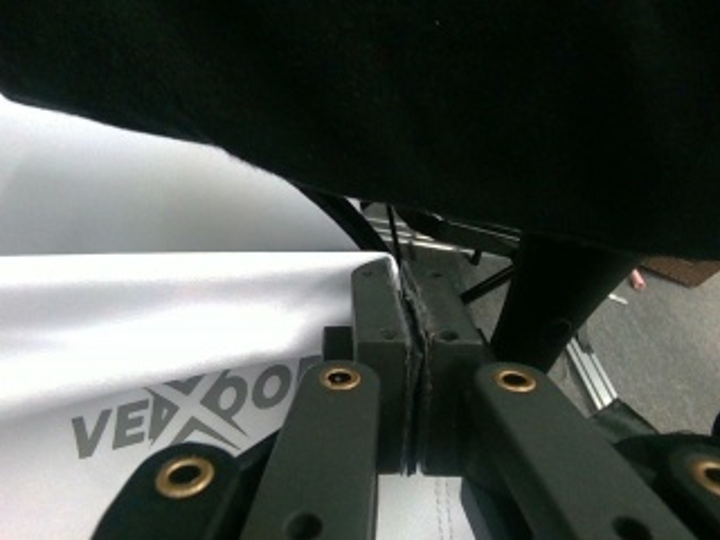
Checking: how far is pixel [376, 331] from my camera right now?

Approximately 8.5 cm.

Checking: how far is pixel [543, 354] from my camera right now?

Approximately 37.2 cm.

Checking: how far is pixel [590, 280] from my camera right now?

Approximately 32.0 cm.

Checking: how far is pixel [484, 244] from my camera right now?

Approximately 77.9 cm.

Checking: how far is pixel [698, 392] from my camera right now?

Approximately 128.0 cm.

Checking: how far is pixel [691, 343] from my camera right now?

Approximately 142.8 cm.

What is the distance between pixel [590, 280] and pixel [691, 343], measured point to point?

Approximately 139.1 cm.

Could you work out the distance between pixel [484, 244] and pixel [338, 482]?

Approximately 75.6 cm.

